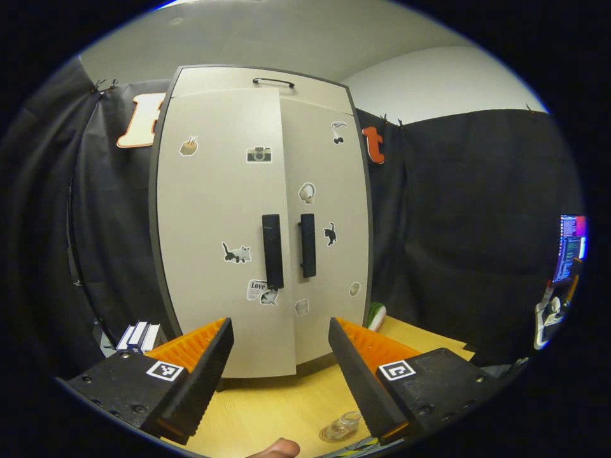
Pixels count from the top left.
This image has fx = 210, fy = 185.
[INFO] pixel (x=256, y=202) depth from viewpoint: 34 cm
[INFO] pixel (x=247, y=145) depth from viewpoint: 32 cm
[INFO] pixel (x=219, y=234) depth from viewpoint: 33 cm
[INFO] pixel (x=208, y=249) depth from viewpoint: 33 cm
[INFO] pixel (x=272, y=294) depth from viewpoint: 35 cm
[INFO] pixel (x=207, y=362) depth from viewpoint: 8 cm
